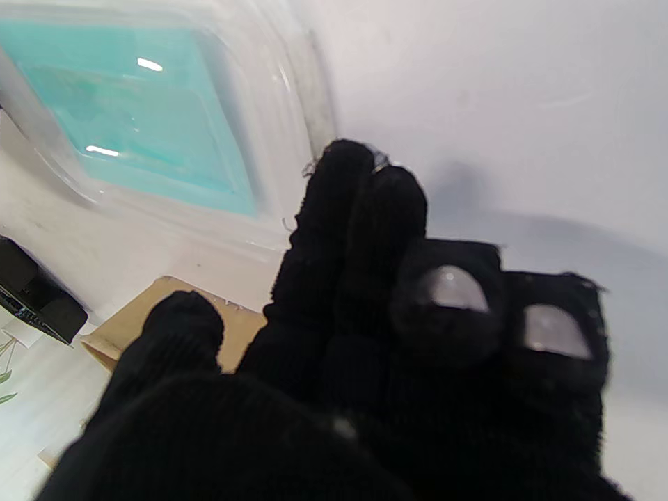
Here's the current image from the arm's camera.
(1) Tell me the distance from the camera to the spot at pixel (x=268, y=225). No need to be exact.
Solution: 157 millimeters
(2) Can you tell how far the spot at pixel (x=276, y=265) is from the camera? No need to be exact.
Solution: 176 millimeters
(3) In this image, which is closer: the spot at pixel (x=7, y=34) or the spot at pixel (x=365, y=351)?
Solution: the spot at pixel (x=365, y=351)
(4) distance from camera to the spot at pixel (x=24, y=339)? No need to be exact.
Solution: 729 millimeters
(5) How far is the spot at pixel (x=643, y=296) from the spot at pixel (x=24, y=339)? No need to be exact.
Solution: 931 millimeters
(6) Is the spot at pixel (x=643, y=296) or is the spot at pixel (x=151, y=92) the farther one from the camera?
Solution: the spot at pixel (x=151, y=92)
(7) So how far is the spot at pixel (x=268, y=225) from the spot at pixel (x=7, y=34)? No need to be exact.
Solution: 128 millimeters
